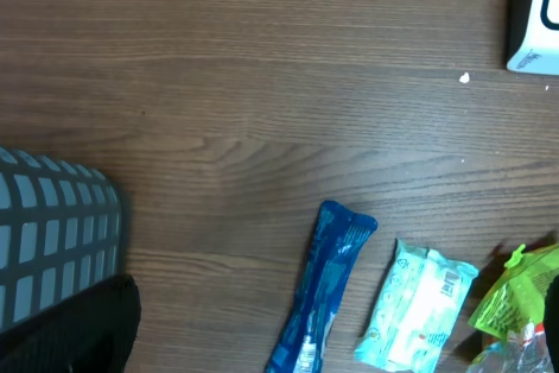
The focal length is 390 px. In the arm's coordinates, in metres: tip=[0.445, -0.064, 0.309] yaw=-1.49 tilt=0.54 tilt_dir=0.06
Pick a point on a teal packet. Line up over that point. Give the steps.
Teal packet: pixel (427, 282)
Going straight down, the gripper lands at: (331, 219)
Offset right in the picture ~ 0.093 m
Offset up in the picture ~ -0.060 m
Picture right, in the arm's axes = (cos(yaw), sin(yaw)) = (cos(-1.49), sin(-1.49)) = (0.081, -0.997)
Picture up, in the arm's axes = (-sin(yaw), cos(yaw)) = (0.997, 0.081)
Move = offset right * picture right + offset up * picture up = 0.093 * (0.081, -0.997) + (-0.060) * (0.997, 0.081) = (-0.052, -0.098) m
Target = tip + move = (0.445, -0.064) + (-0.052, -0.098) = (0.393, -0.162) m
Length of the move = sqrt((-0.052)**2 + (-0.098)**2) = 0.111 m
Lined up before moving (within 0.02 m)? 0.111 >= 0.02, so no
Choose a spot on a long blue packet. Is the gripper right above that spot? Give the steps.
Long blue packet: pixel (347, 228)
Going straight down, the gripper lands at: (331, 219)
Offset right in the picture ~ 0.015 m
Offset up in the picture ~ -0.008 m
Picture right, in the arm's axes = (cos(yaw), sin(yaw)) = (cos(-1.49), sin(-1.49)) = (0.081, -0.997)
Picture up, in the arm's axes = (-sin(yaw), cos(yaw)) = (0.997, 0.081)
Move = offset right * picture right + offset up * picture up = 0.015 * (0.081, -0.997) + (-0.008) * (0.997, 0.081) = (-0.007, -0.016) m
Target = tip + move = (0.445, -0.064) + (-0.007, -0.016) = (0.438, -0.080) m
Length of the move = sqrt((-0.007)**2 + (-0.016)**2) = 0.017 m
Lined up (within 0.02 m)? 0.017 < 0.02, so yes
